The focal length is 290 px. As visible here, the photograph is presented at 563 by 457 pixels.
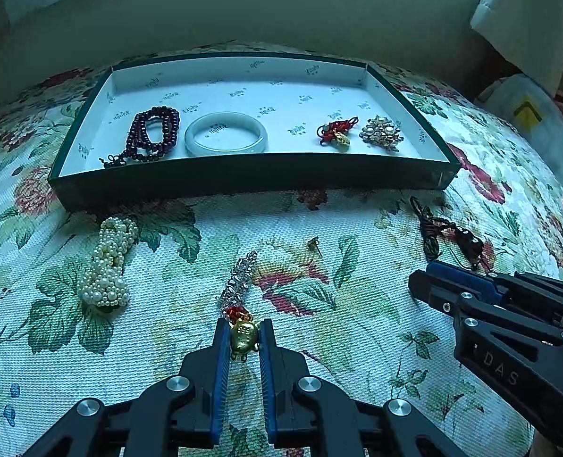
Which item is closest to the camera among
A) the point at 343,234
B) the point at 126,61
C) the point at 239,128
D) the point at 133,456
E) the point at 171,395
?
the point at 133,456

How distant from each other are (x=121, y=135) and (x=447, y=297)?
28.7cm

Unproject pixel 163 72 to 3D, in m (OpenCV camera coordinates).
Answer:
(-0.135, -0.193, 0.293)

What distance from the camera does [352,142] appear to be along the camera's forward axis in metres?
0.267

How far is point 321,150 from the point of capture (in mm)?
251

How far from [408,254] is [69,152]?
26.8cm

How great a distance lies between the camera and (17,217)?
6.46 inches

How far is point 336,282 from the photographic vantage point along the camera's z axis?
174mm

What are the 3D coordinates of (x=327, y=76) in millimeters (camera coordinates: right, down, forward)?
(66, -204, 350)

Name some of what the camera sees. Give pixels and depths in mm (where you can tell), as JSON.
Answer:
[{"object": "dark green tray", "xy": [255, 179], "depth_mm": 198}, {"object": "red knotted cord", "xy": [336, 128]}]

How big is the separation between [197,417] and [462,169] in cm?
34.7

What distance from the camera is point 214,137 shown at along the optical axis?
24.2 cm

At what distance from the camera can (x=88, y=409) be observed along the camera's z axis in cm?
5.4

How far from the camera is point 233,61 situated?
0.309m

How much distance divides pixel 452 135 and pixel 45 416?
1.636 feet

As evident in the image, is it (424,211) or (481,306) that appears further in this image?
(424,211)

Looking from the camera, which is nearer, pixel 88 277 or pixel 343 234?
pixel 88 277

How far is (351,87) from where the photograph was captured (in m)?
0.357
